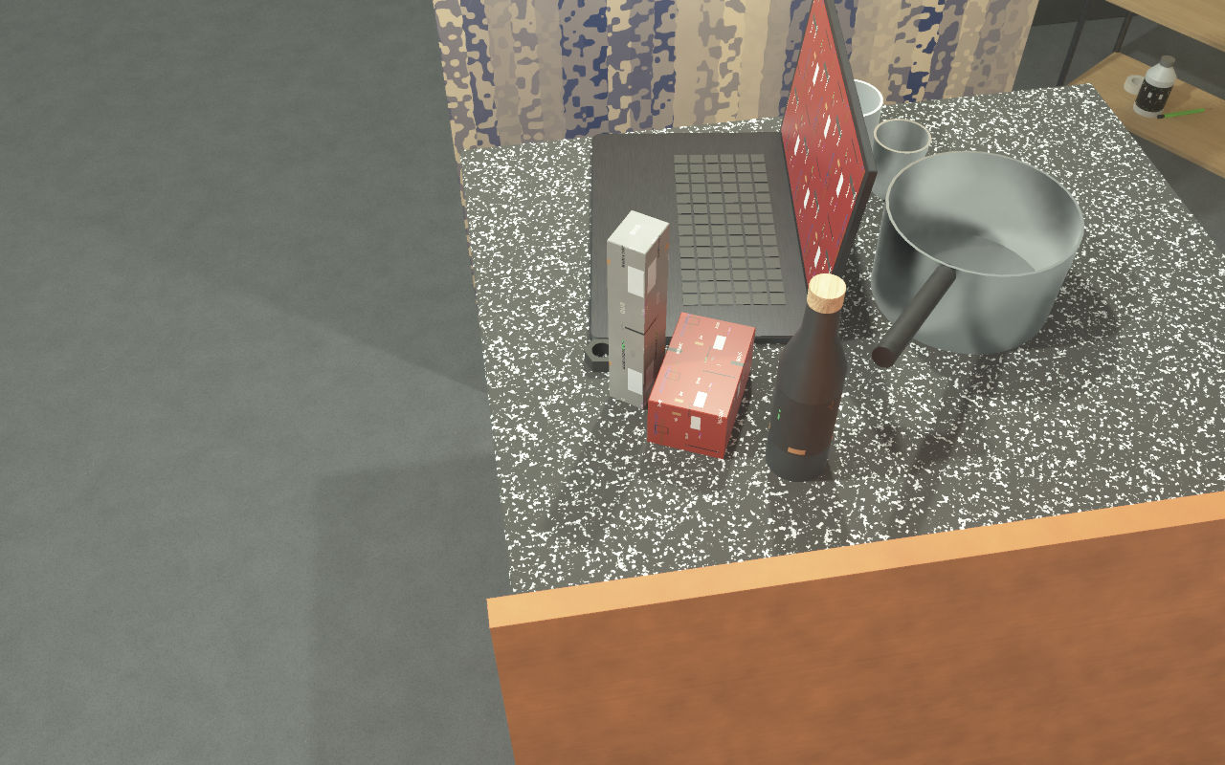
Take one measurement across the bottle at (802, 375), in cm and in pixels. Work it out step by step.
True size ≈ 5.8 cm
Edge pixels: (777, 370), (843, 384)
Apparent size = √((843 - 777)² + (384 - 370)²) = 67 px
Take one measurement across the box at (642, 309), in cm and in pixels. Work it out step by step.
True size ≈ 5.6 cm
Edge pixels: (608, 308), (665, 310)
Apparent size = √((665 - 608)² + (310 - 308)²) = 57 px
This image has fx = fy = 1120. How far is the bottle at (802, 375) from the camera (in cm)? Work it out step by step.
Depth = focal length × true size / apparent size = 1120 × 5.8 / 67 = 97.0 cm
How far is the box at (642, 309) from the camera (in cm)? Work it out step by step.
Depth = focal length × true size / apparent size = 1120 × 5.6 / 57 = 110.0 cm
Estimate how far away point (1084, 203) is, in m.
1.339
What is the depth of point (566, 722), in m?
0.778
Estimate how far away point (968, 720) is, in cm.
89.4
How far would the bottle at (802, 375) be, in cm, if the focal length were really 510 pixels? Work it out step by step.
Depth = focal length × true size / apparent size = 510 × 5.8 / 67 = 44.1 cm
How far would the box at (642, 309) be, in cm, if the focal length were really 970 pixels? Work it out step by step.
Depth = focal length × true size / apparent size = 970 × 5.6 / 57 = 95.3 cm
